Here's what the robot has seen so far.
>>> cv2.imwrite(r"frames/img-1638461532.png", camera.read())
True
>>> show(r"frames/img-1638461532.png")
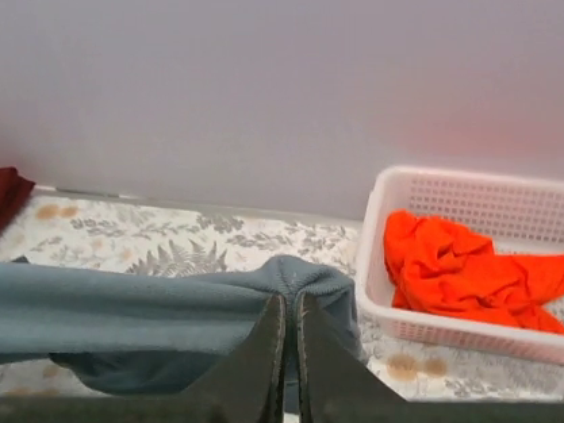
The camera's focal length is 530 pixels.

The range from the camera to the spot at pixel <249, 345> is 10.3 cm.
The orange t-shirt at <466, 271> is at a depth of 69.6 cm.
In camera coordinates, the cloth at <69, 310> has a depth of 15.8 cm.
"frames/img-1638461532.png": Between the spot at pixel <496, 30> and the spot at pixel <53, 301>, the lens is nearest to the spot at pixel <53, 301>.
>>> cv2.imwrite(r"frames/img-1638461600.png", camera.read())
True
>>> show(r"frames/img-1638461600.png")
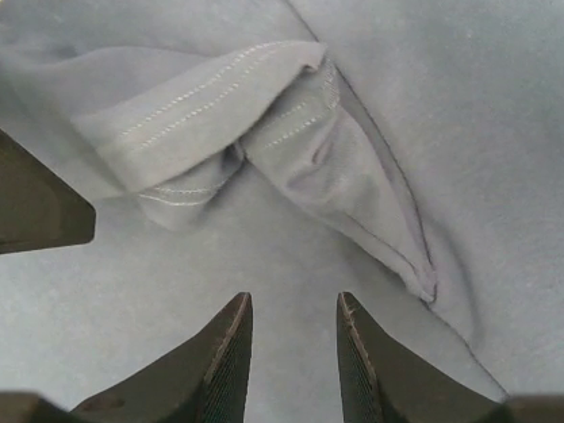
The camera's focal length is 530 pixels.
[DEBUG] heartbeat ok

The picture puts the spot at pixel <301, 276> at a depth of 20.7 cm.
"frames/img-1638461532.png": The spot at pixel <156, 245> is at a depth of 84.7 cm.
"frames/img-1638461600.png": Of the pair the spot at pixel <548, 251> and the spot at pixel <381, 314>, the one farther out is the spot at pixel <381, 314>.
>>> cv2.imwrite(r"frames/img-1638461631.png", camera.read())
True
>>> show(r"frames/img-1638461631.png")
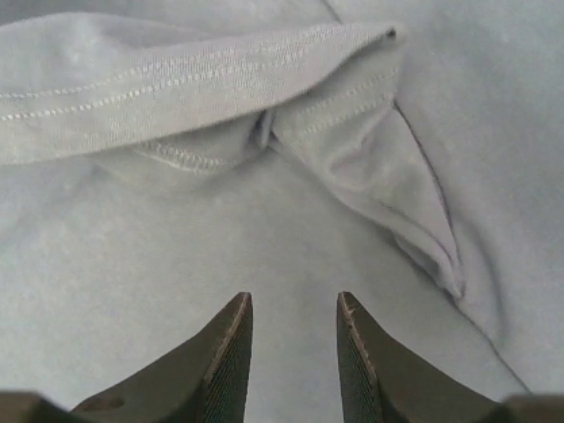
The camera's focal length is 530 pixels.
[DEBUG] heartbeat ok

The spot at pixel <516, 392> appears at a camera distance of 18.4 cm.
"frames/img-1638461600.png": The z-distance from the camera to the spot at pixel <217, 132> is 16.9 cm.
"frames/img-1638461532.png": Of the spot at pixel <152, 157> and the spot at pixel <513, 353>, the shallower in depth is the spot at pixel <513, 353>.
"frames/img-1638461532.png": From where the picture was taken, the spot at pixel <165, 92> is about 78.0 cm away.
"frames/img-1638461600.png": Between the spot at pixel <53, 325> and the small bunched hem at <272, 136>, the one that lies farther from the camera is the spot at pixel <53, 325>.
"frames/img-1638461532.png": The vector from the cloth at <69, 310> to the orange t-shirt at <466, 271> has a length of 62.3 cm.
